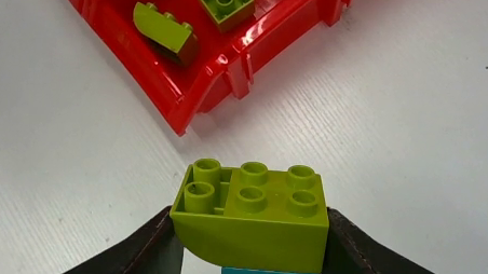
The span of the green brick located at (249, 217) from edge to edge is 4.6 centimeters.
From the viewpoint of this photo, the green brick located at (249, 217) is 12.6 centimeters away.
